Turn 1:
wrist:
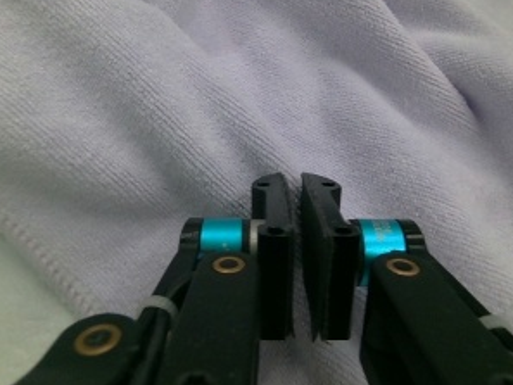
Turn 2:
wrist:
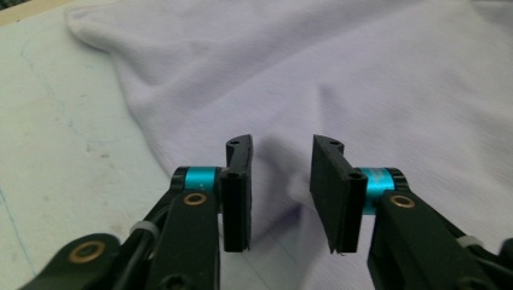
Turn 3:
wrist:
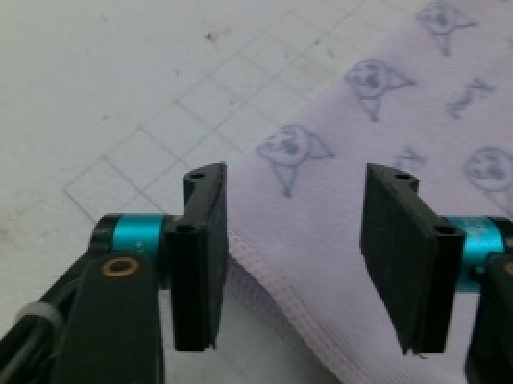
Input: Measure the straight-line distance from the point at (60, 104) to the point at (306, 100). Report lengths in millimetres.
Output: 108
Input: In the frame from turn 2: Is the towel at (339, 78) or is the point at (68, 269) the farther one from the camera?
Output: towel at (339, 78)
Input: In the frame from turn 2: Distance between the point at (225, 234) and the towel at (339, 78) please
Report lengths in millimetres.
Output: 178
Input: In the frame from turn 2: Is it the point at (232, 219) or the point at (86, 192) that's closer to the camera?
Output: point at (232, 219)
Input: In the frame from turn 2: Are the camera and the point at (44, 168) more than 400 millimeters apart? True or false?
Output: false
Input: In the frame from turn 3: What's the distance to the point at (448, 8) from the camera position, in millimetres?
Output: 208
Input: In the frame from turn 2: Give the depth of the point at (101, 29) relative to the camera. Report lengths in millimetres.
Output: 256
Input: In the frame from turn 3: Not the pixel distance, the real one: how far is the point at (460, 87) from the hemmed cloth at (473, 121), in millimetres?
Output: 19
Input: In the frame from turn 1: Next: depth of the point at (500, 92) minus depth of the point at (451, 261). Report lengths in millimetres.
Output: 37
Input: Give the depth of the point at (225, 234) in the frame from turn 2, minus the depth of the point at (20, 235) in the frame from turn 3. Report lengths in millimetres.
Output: -68
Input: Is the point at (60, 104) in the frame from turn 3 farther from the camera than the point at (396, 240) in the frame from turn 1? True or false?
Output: true
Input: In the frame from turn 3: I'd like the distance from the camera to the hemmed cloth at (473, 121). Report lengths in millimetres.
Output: 175
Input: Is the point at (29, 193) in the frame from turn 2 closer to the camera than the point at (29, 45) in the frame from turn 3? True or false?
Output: true
